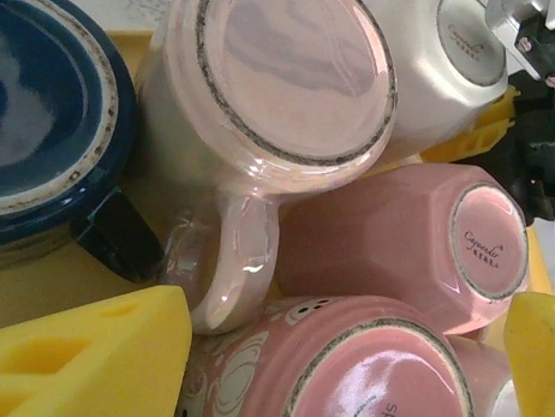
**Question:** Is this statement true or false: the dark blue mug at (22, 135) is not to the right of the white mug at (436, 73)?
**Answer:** true

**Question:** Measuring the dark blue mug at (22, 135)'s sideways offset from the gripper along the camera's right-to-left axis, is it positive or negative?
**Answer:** positive

